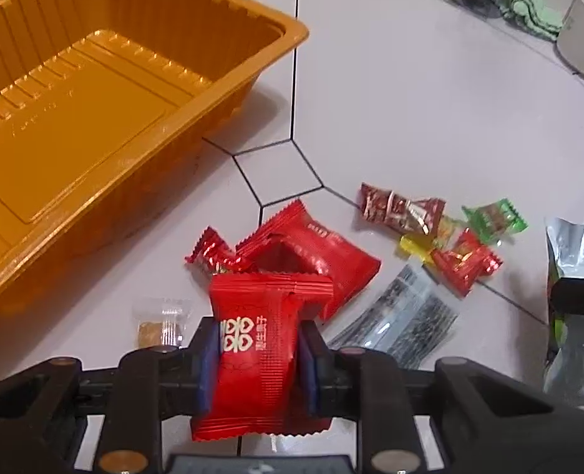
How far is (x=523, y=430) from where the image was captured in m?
0.065

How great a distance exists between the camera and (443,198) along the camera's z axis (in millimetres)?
316

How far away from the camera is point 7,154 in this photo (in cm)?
26.9

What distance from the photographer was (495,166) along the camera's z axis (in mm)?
346

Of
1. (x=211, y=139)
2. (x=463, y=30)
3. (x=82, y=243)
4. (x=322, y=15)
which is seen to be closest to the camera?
(x=82, y=243)

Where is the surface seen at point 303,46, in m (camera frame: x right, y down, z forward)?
(0.012, -0.168, 0.388)

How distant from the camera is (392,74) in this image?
0.387 meters

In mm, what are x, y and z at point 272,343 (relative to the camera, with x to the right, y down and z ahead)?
(-6, 33, 141)

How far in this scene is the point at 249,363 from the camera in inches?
5.39

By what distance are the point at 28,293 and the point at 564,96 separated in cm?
52.6

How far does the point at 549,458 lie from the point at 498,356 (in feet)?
0.719

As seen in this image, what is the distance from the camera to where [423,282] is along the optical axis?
0.808 feet

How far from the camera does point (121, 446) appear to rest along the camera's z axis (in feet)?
0.208

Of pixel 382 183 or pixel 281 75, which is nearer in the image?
pixel 382 183

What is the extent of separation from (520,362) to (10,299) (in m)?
0.290

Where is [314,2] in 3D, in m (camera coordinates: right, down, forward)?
(0.026, -0.241, 0.438)

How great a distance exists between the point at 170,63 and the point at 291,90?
98 millimetres

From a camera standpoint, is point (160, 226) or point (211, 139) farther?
point (211, 139)

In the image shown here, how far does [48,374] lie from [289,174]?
23.5cm

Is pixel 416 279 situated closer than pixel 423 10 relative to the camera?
Yes

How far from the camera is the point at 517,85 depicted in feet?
1.388

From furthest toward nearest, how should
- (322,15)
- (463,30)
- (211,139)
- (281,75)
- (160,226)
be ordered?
(463,30) → (322,15) → (281,75) → (211,139) → (160,226)

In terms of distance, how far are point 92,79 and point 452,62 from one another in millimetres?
333
